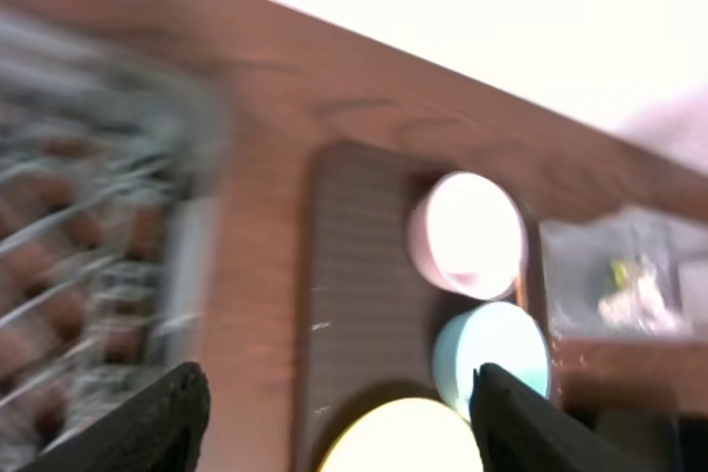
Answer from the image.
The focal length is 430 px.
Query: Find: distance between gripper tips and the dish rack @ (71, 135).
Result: 279 millimeters
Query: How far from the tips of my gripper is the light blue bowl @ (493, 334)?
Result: 355 millimeters
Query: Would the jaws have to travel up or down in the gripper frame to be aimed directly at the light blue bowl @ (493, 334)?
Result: down
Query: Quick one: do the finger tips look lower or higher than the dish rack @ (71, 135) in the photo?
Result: lower
